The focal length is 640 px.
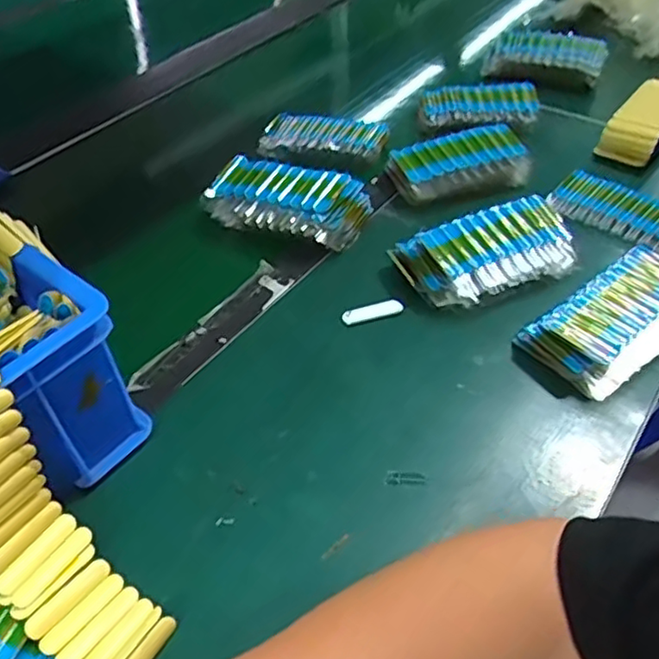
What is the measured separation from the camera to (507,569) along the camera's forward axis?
0.345 meters

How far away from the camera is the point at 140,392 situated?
1.876 ft

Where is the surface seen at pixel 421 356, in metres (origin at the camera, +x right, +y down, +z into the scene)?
(0.086, 0.025, 0.594)

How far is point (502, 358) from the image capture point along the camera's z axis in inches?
23.23

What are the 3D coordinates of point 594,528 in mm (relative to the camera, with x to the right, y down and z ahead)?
(148, 111, 356)

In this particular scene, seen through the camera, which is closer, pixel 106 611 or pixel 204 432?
pixel 106 611

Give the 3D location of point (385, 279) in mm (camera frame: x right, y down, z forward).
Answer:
(59, -53, 668)

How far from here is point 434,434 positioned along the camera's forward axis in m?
0.547

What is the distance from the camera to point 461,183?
723mm

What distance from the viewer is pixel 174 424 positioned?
545 millimetres

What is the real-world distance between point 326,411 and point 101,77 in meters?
1.302

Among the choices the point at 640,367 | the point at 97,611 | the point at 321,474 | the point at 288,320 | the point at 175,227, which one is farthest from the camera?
the point at 175,227

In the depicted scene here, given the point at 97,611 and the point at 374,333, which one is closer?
the point at 97,611

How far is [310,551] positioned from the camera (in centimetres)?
46.9

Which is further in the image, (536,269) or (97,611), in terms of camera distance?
(536,269)

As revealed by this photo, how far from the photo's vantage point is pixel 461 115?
0.863m

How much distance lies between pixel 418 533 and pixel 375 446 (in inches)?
3.38

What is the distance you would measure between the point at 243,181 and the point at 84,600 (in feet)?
1.534

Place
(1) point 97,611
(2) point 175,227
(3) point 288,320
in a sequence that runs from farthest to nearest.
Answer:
(2) point 175,227 → (3) point 288,320 → (1) point 97,611

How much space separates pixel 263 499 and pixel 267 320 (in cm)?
20.0

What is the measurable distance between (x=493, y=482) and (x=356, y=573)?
13.3cm

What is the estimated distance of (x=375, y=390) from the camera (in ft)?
1.899

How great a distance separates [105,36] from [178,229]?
90.3 cm
